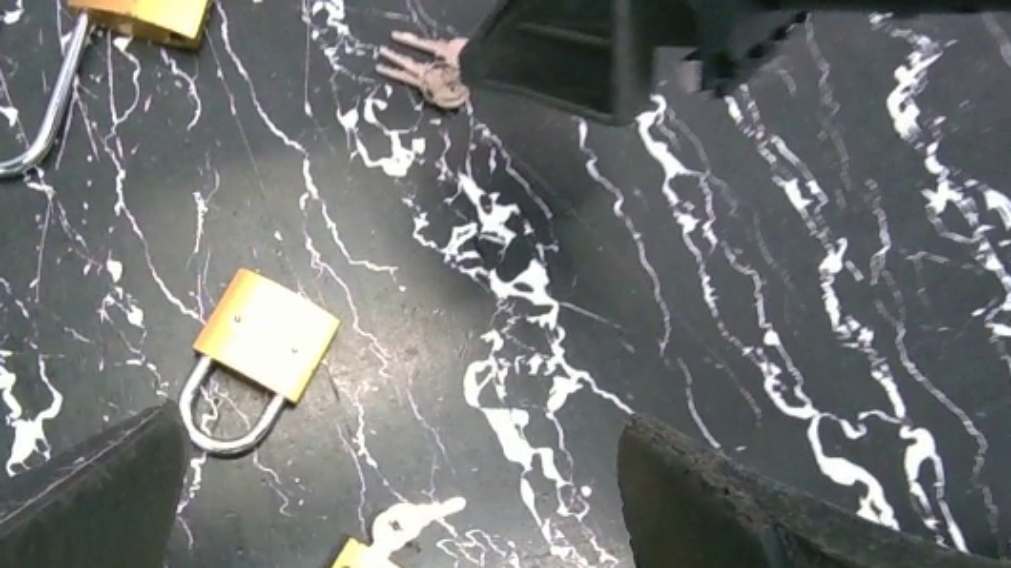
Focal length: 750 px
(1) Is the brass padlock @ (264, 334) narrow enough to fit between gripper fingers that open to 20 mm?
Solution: No
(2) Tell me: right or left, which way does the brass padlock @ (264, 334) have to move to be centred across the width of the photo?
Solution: Right
